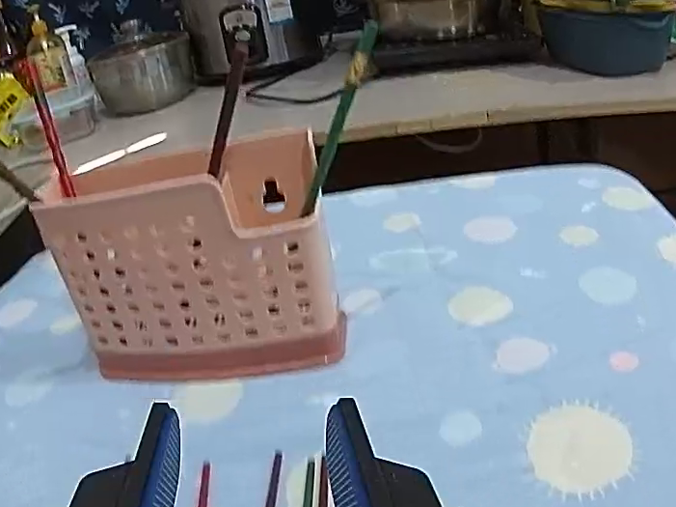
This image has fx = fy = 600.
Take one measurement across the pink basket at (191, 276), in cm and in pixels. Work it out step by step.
Actual size ≈ 15.6 cm
Edge pixels: (168, 155), (208, 377)
Size in pixels = √((208 - 168)² + (377 - 155)²) = 226 px
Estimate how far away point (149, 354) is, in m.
0.418
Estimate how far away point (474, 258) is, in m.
0.461
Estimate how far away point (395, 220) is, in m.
0.547
